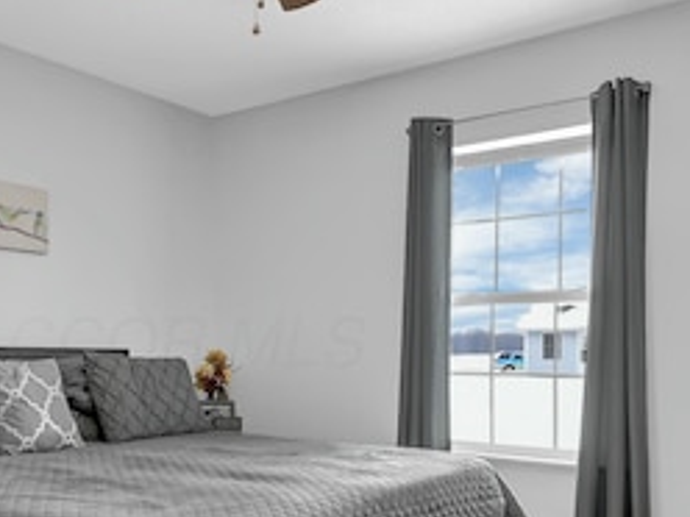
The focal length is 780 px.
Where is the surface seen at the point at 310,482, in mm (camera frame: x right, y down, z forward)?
(-113, 667, 2269)

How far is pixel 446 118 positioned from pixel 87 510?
290 centimetres

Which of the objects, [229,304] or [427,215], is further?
[229,304]

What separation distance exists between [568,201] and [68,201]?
2.46 meters

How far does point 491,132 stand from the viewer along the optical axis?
400 cm

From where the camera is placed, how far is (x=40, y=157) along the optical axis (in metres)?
3.75

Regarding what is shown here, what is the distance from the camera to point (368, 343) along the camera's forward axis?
4231 millimetres

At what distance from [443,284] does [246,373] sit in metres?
1.38

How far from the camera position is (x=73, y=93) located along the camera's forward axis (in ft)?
13.1

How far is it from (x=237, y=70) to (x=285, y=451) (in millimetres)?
2124

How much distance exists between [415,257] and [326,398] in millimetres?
950

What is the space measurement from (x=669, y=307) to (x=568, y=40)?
4.15 feet

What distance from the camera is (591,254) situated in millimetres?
3712

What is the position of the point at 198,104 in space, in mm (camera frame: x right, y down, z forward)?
(-906, -914, 4695)

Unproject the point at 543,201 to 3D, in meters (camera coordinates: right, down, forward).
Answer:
(0.91, -0.25, 4.08)

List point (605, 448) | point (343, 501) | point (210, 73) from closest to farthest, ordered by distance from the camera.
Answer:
1. point (343, 501)
2. point (605, 448)
3. point (210, 73)

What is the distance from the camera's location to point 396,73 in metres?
4.29

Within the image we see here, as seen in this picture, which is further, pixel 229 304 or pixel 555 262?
pixel 229 304

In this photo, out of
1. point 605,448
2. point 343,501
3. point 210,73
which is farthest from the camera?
point 210,73

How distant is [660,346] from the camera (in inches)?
139

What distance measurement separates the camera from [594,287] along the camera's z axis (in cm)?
360

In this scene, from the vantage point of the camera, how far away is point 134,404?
3.32 m

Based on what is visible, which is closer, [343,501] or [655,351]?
[343,501]
